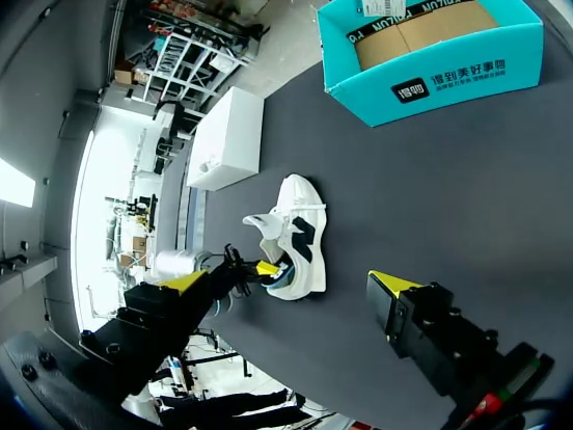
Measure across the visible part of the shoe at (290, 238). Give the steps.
Physical size ≈ 14.1 cm
Opposite edges: (262, 248), (324, 227)
Size in the image = √((324 - 262)² + (248 - 227)²) = 65 px
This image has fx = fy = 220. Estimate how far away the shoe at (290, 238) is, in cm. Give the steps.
Depth = focal length × physical size / size in the image = 220 × 14.1 / 65 = 47.7 cm
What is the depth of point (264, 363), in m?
0.554
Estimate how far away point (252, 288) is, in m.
0.653
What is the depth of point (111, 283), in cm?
140.2
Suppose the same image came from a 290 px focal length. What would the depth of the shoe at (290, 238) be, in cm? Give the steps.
Depth = focal length × physical size / size in the image = 290 × 14.1 / 65 = 62.9 cm
